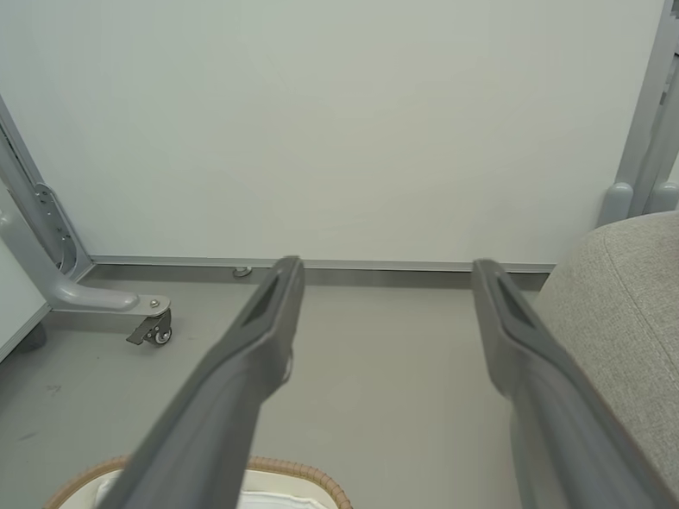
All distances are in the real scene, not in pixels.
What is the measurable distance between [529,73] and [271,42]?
13.80 inches

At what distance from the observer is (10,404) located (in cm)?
69.9

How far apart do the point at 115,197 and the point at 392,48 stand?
0.55 meters

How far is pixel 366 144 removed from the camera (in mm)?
632

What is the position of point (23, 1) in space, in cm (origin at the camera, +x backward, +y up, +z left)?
(-58.0, 35.1, 43.8)

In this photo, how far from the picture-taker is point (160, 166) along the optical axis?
0.71 metres

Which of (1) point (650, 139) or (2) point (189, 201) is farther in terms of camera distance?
(2) point (189, 201)

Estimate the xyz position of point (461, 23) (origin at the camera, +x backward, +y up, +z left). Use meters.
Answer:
(-0.513, 0.295, -0.155)

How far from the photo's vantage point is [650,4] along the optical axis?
0.46 metres

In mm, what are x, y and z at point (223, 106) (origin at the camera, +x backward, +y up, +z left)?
(-633, 221, 173)

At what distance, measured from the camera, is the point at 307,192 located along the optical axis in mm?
699

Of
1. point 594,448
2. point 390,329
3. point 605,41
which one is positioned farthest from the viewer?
point 390,329

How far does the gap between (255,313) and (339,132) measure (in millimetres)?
569

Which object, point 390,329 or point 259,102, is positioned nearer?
point 259,102

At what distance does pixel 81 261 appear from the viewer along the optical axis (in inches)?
33.62

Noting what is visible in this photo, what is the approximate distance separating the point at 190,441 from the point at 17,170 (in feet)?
2.70

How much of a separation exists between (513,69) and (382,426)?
0.52 m

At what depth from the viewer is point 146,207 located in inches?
30.28

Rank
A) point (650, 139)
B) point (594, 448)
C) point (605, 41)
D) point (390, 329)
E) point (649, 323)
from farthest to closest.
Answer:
point (390, 329)
point (650, 139)
point (605, 41)
point (649, 323)
point (594, 448)

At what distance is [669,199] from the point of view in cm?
58.9

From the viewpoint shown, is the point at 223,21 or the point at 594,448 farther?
the point at 223,21

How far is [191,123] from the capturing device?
0.66m

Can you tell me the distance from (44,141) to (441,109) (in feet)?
2.13
